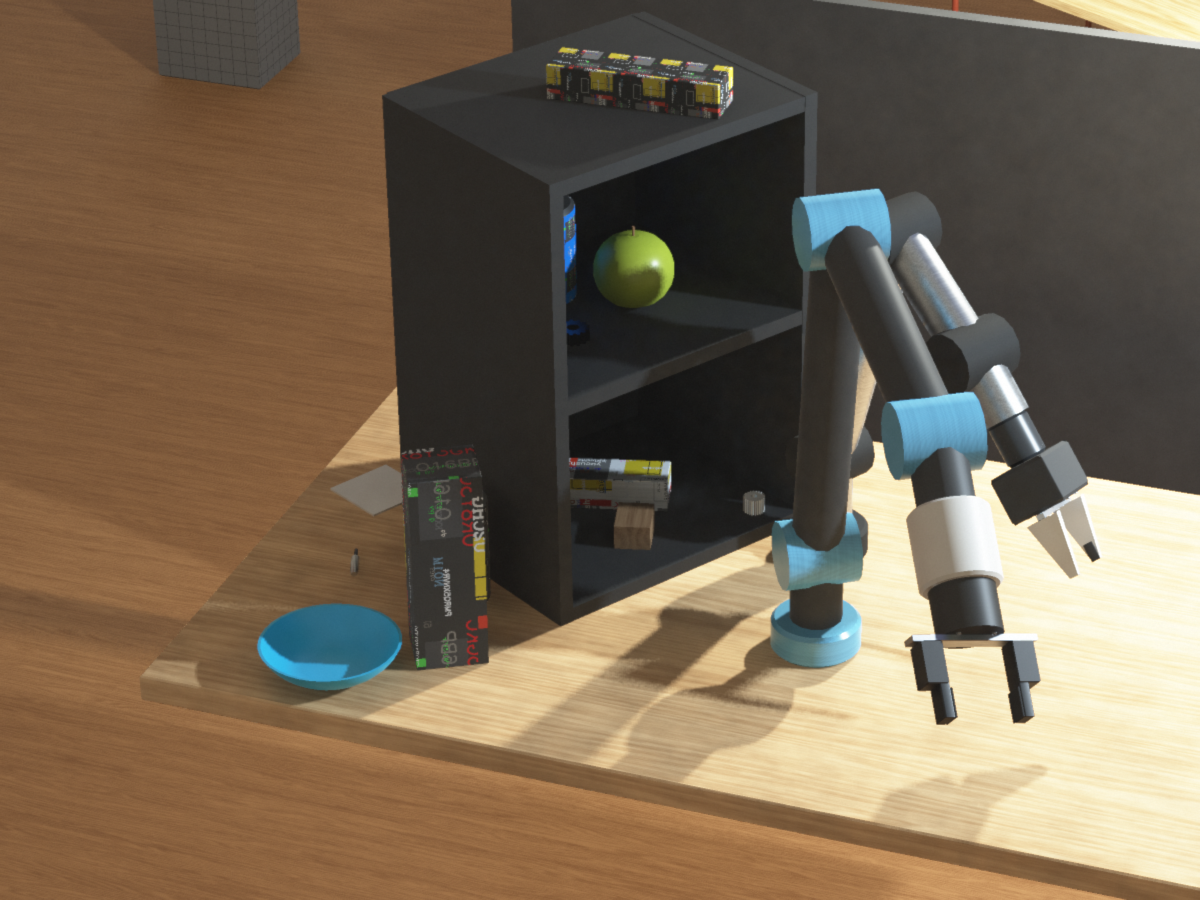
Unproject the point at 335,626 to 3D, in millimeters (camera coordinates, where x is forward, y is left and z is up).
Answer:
(3585, 268, -179)

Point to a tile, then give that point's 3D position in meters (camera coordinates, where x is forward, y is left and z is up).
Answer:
(373, 490), at (3.849, 0.246, -0.044)

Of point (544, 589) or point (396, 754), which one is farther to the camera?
point (396, 754)

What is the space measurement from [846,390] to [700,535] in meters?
0.42

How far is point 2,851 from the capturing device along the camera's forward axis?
14.553ft

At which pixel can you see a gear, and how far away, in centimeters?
(754,503), 375.6 centimeters

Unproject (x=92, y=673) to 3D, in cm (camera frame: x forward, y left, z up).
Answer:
(478.9, 68.6, -30.2)

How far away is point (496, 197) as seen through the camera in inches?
135.59

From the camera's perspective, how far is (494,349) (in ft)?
11.60

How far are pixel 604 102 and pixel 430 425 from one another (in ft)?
1.32

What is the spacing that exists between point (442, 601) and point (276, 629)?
7.13 inches

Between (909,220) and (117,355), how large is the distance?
239.8 centimetres

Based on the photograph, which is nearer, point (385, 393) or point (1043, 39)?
point (1043, 39)

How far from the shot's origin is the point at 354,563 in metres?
3.70

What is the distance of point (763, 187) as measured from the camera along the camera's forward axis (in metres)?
3.64

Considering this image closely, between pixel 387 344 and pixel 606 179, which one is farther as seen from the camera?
pixel 387 344

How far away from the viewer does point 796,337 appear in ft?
12.06

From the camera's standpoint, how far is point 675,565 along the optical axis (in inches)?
144.88

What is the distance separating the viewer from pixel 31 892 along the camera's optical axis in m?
4.36
